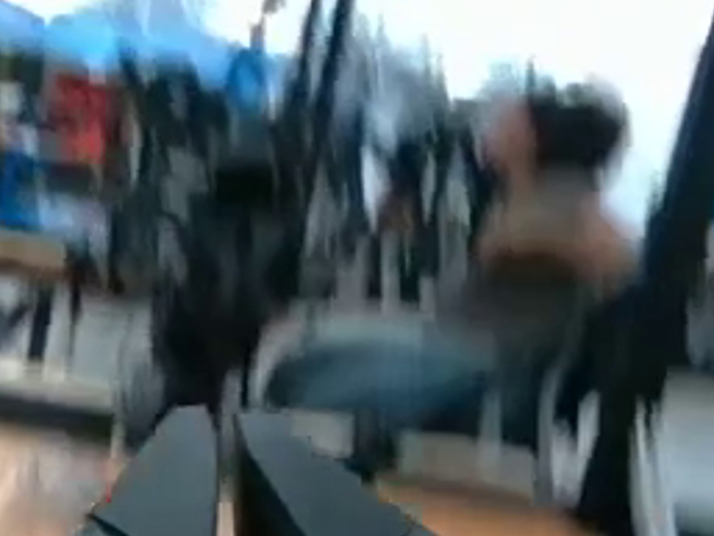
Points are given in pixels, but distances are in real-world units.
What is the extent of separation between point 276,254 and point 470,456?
31.1 cm

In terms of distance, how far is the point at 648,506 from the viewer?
31.81 inches

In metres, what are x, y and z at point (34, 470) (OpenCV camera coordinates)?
(-0.257, 0.164, 0.686)

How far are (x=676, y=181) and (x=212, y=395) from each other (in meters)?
0.426

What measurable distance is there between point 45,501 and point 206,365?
193 mm

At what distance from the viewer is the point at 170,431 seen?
0.309ft

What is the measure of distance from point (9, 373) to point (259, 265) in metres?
0.319

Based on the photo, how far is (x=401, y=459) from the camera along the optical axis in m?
0.875

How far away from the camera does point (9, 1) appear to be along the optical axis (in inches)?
183.94

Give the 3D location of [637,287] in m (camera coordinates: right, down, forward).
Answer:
(0.231, 0.018, 0.828)

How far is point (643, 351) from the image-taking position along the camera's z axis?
833mm

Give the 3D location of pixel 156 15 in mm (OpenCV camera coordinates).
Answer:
(-1052, -1336, 4683)

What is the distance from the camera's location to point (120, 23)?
15.410 feet

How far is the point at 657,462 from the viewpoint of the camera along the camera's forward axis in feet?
2.709

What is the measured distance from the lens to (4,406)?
2.539ft

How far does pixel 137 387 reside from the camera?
0.858 meters
